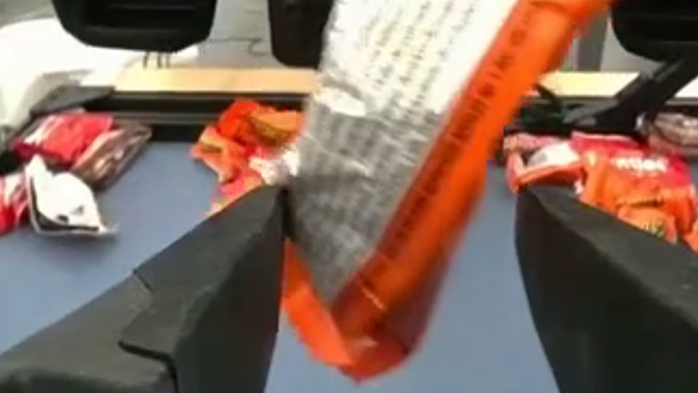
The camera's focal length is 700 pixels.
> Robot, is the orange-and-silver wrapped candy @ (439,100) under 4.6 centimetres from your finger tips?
yes
